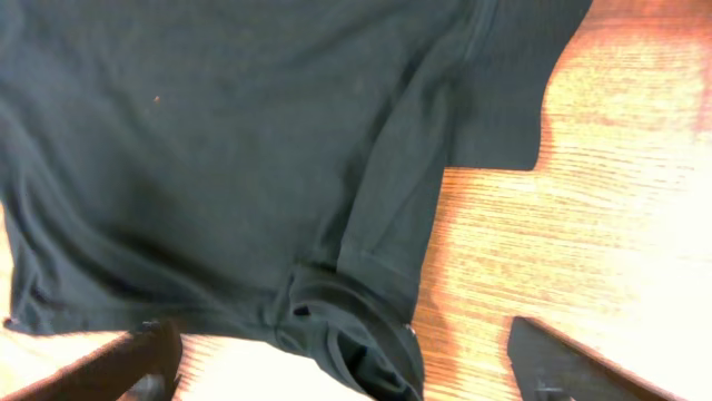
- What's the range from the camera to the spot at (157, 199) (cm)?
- Somewhere near 34.5 cm.
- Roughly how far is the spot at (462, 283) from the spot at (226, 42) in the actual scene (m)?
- I'd say 0.268 m.
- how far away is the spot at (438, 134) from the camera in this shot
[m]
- I'd estimate 0.244 m.
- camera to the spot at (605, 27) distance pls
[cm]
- Around 20.8 cm.
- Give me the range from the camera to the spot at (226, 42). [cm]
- Maybe 30.1 cm.
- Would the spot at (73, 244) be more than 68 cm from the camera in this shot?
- no
